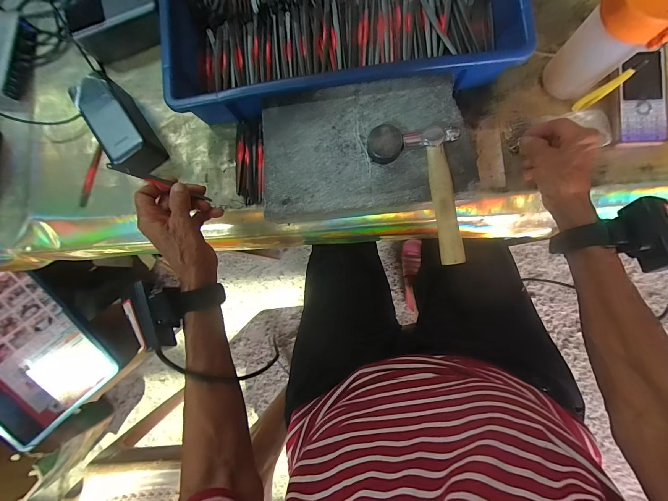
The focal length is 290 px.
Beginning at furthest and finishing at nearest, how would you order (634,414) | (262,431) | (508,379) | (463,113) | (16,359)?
(16,359) > (262,431) > (463,113) > (508,379) > (634,414)

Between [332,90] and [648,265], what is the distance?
0.372 metres

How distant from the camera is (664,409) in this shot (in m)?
0.227

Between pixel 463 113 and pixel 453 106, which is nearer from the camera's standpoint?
pixel 453 106

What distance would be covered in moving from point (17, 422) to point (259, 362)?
619mm

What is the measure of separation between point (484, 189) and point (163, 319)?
404 mm

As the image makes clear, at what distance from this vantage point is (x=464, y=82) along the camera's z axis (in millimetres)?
352

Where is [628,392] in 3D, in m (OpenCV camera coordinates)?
(0.253, 0.122, 0.249)

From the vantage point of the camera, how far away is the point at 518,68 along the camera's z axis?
1.259 feet

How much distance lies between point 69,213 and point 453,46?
1.851 ft

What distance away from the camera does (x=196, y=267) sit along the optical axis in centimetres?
29.6

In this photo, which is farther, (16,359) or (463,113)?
(16,359)

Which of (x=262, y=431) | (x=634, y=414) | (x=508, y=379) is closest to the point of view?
(x=634, y=414)

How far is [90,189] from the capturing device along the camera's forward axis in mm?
411

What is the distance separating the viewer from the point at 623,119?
1.155 ft

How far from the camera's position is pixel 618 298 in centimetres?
26.8

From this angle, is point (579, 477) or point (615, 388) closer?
point (579, 477)

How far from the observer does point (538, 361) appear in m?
0.359

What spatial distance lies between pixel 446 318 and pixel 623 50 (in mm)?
353

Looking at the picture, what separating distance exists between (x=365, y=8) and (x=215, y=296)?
391mm

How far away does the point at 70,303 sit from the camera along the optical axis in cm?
72.2

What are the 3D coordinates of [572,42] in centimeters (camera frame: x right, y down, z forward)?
(26.9, -23.5, 32.7)

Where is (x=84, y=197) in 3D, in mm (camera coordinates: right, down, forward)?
(-351, -74, 408)
